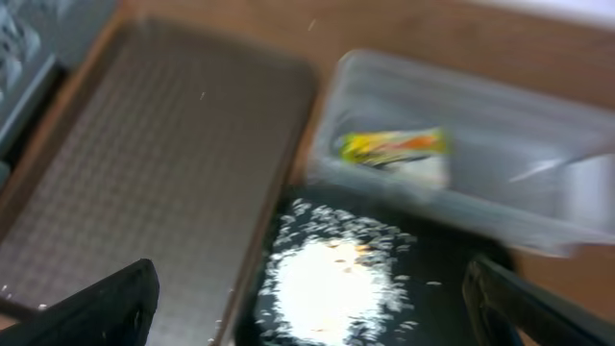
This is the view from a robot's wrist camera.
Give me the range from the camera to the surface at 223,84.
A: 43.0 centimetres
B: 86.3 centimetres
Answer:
A
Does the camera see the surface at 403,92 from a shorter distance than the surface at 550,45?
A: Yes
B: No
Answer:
A
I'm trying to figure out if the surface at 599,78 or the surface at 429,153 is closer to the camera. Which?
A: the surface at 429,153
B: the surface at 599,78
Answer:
A
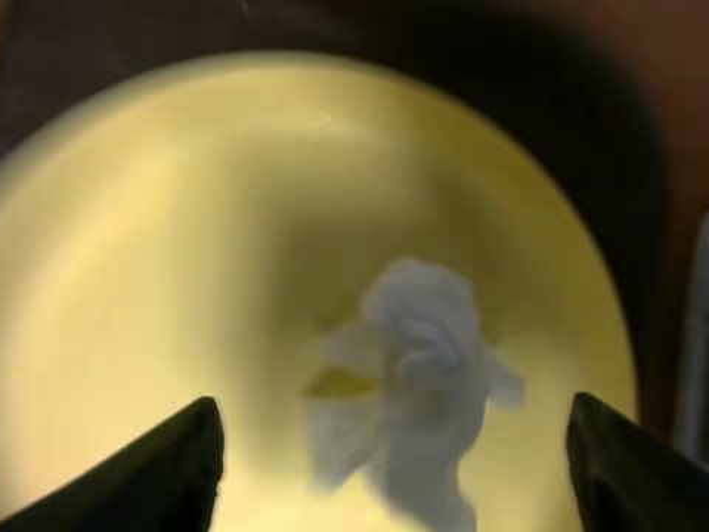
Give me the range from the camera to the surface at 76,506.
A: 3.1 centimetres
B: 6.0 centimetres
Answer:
B
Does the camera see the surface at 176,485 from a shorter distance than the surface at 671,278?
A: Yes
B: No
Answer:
A
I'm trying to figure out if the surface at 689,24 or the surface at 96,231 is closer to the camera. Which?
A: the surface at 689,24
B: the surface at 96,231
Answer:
B
